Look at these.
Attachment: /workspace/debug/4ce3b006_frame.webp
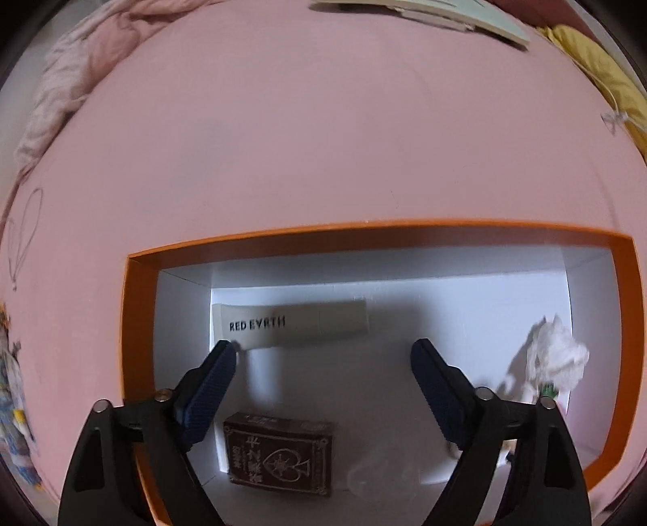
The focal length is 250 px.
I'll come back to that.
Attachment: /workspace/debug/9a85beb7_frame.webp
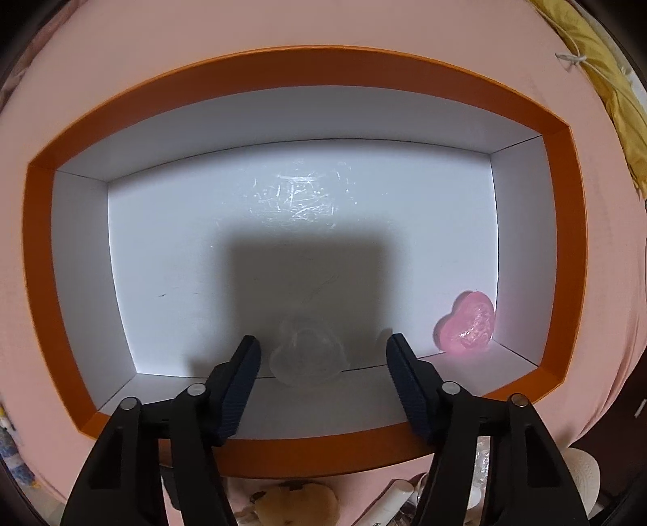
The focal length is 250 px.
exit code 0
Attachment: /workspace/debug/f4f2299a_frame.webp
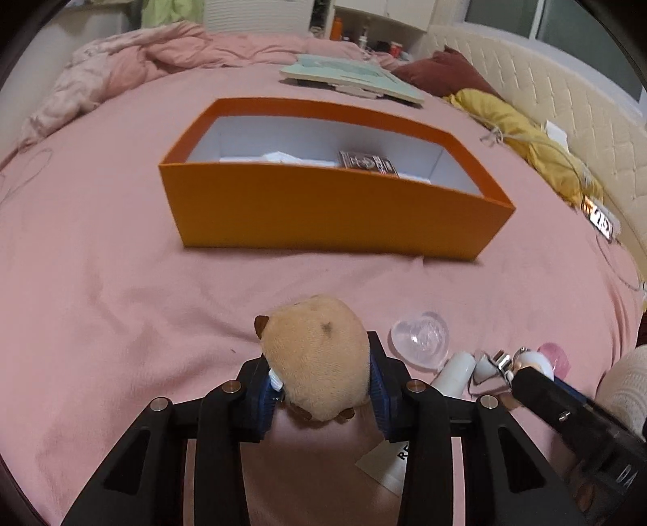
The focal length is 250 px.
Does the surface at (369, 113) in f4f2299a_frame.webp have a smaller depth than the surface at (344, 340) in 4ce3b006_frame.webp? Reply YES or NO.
NO
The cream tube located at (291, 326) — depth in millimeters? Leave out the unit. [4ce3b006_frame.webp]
120
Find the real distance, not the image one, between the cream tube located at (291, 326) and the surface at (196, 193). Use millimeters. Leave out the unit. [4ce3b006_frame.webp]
111
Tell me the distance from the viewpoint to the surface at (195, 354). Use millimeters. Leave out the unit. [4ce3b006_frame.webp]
115
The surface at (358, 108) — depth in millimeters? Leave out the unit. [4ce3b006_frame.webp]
150
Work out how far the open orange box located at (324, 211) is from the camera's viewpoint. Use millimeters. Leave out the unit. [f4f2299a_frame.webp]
137
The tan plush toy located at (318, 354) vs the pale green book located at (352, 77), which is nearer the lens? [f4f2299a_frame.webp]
tan plush toy
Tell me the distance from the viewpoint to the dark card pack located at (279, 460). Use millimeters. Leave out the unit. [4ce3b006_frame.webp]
94
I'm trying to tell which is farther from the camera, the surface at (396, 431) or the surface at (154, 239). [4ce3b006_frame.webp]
surface at (154, 239)
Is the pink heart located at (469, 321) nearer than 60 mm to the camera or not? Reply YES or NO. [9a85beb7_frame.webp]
NO
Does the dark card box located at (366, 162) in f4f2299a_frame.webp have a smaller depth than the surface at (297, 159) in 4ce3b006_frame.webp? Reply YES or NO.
NO
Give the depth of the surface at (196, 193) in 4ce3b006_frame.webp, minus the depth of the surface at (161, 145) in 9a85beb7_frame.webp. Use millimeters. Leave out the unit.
66
